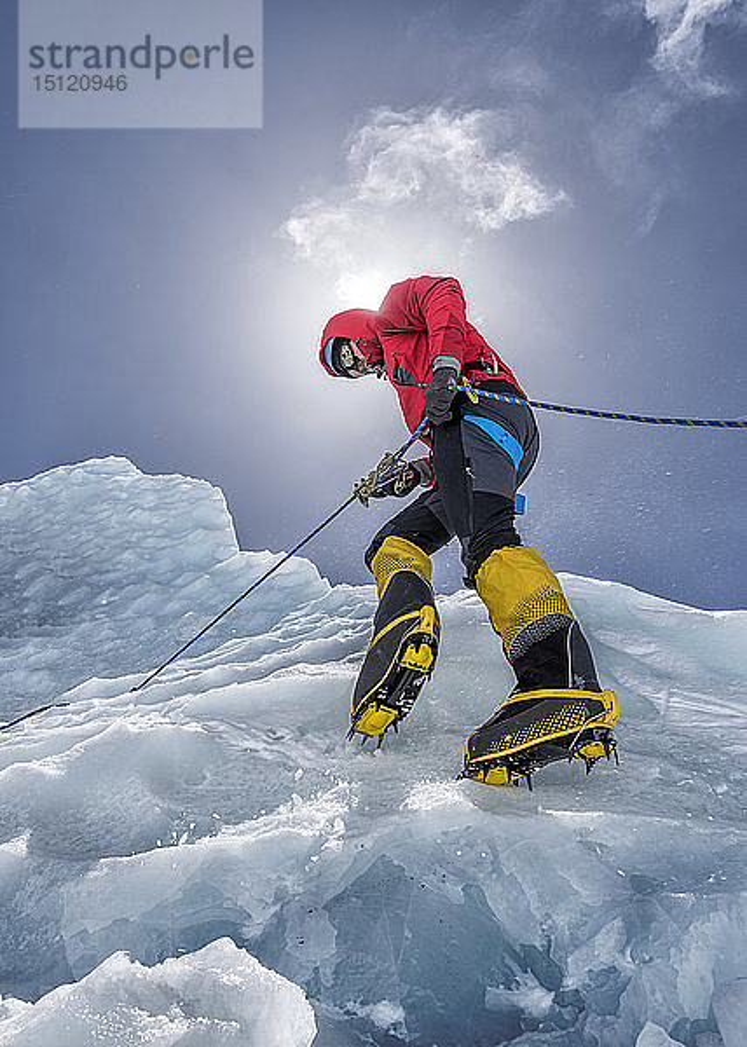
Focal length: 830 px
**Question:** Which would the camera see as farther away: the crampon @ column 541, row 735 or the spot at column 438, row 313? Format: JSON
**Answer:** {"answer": "spot at column 438, row 313"}

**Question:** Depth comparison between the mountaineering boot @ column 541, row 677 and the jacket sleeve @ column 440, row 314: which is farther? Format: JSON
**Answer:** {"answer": "jacket sleeve"}

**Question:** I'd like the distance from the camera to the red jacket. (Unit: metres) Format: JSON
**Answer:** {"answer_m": 2.51}

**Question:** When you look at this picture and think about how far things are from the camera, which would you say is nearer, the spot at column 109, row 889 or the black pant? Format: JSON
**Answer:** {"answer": "spot at column 109, row 889"}

